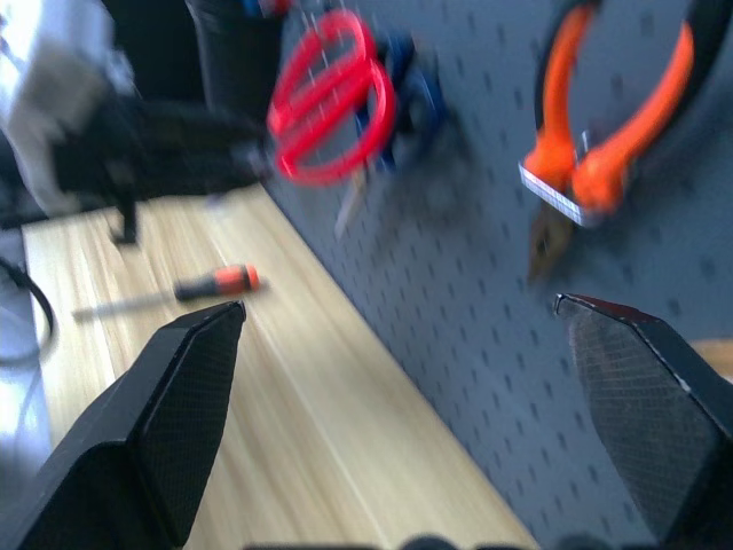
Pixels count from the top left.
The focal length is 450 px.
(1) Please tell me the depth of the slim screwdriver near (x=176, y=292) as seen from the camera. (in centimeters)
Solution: 47.7 cm
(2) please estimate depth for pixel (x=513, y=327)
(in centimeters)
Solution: 28.9 cm
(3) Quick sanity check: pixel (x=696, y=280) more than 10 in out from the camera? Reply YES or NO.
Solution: NO
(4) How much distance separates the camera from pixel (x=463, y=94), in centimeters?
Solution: 26.3 cm
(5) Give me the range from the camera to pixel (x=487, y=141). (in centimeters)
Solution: 25.7 cm
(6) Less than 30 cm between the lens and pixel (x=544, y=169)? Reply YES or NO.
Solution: YES
